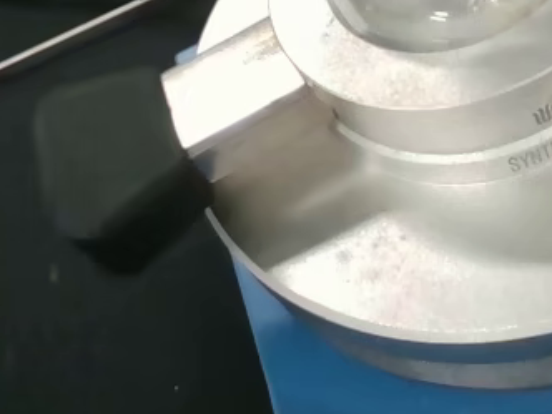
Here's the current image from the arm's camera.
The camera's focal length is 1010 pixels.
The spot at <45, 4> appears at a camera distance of 43.0 cm.
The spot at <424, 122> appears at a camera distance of 18.5 cm.
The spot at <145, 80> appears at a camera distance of 21.2 cm.
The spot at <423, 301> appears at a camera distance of 19.1 cm.
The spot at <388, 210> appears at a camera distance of 20.3 cm.
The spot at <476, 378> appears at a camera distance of 20.0 cm.
